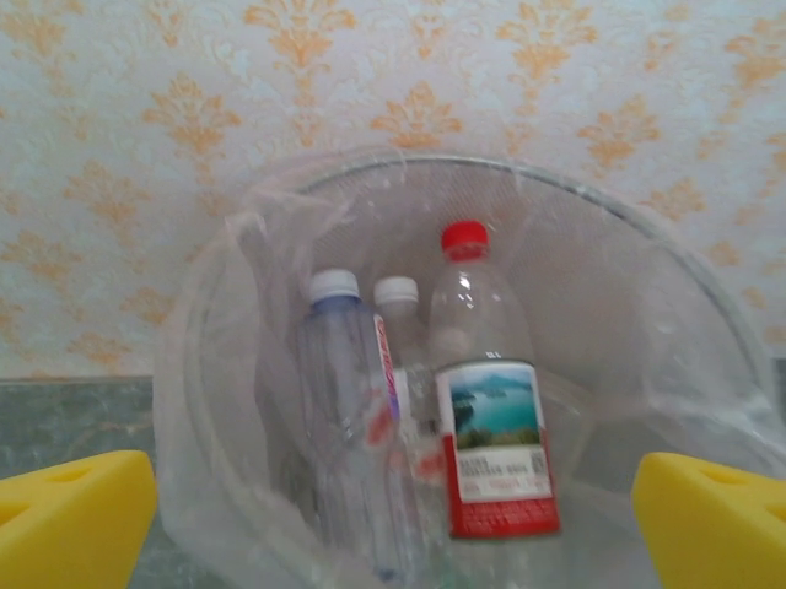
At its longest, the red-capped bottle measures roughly 18.5 centimetres.
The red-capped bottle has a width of 5.6 centimetres.
